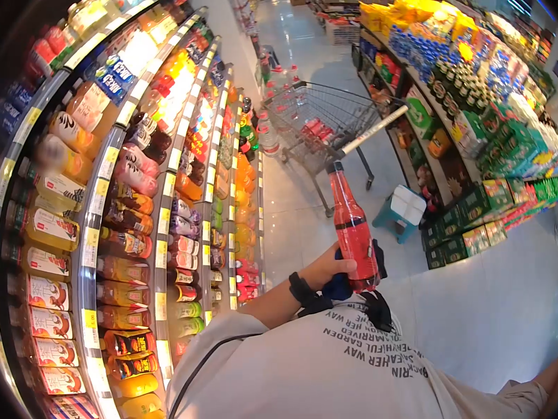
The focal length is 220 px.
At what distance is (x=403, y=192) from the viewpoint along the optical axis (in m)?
1.239

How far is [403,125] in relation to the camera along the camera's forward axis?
1542 mm

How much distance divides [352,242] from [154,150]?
0.702 m

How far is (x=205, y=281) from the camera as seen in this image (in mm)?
789

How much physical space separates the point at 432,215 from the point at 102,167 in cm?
171.3

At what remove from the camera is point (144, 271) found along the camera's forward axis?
51.7 centimetres

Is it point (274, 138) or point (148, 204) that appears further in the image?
point (274, 138)

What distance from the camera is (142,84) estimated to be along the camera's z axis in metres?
0.487

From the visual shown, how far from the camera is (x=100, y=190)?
1.183 feet

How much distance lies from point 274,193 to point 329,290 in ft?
4.892

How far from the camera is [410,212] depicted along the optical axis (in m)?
1.198

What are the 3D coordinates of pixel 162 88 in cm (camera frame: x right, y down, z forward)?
(-46.8, -48.4, 66.2)

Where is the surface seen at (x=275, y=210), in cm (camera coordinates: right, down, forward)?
(-2.9, 1.1, 183.6)

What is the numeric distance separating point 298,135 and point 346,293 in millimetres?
1292

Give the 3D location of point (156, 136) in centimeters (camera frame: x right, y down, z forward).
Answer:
(-45.5, -26.9, 66.5)

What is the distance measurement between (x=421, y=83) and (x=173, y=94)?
1.376 metres

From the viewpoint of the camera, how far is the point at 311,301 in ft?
1.297

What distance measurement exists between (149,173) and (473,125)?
1339 millimetres

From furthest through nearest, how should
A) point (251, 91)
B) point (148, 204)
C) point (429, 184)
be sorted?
1. point (251, 91)
2. point (429, 184)
3. point (148, 204)

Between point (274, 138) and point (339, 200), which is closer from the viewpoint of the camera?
point (339, 200)

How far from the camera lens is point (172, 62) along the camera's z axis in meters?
0.689

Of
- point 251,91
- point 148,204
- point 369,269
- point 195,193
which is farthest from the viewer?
point 251,91

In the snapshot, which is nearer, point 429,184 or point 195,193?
point 195,193
